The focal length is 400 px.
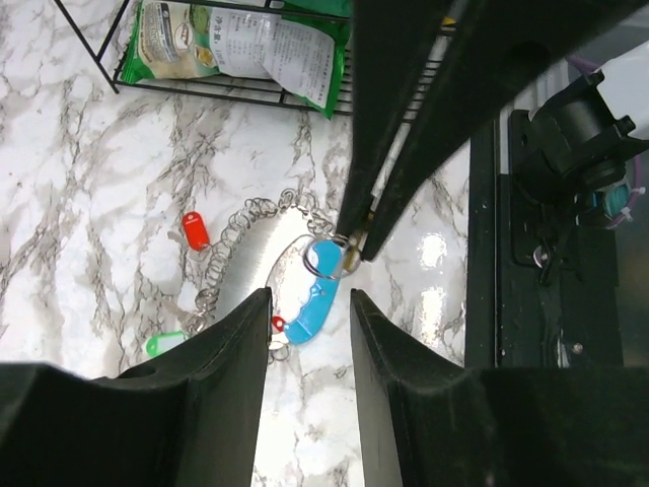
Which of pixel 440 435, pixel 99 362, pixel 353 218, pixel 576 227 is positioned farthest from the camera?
pixel 576 227

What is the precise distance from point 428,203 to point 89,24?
20.28 inches

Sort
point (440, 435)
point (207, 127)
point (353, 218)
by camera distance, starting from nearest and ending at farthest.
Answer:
1. point (440, 435)
2. point (353, 218)
3. point (207, 127)

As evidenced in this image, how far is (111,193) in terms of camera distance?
45.9 cm

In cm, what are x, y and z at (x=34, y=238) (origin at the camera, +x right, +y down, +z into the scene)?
(-32.9, -1.1, 44.2)

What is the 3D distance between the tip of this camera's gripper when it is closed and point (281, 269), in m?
0.29

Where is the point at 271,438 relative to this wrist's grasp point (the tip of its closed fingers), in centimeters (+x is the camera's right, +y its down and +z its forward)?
(-4.7, 16.4, 23.0)

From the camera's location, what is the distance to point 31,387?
34 mm

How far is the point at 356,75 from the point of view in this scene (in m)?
0.09

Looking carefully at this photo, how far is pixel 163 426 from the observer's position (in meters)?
0.05

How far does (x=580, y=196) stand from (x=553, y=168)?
6.8 cm

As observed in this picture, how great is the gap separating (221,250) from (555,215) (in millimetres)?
374

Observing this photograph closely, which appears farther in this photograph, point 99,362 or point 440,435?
point 99,362

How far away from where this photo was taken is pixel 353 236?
5.04 inches

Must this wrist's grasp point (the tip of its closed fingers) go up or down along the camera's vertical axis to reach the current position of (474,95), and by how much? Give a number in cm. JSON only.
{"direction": "up", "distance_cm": 4.9}

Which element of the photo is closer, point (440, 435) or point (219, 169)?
point (440, 435)

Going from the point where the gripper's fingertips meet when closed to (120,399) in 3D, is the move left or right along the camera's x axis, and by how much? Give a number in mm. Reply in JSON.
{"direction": "left", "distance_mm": 17}

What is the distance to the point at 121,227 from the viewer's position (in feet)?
1.46

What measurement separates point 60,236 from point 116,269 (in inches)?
3.11

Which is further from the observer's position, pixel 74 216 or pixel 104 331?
pixel 74 216

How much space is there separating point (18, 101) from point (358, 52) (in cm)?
59.6

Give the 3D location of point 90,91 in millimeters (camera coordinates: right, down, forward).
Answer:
(-304, -201, 504)

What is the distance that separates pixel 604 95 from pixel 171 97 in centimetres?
46.5

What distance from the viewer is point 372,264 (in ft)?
1.42

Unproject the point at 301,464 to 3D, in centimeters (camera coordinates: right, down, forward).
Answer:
(-2.4, 20.4, 37.2)

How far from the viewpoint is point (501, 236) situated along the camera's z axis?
442 mm

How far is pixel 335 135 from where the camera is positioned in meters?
0.48
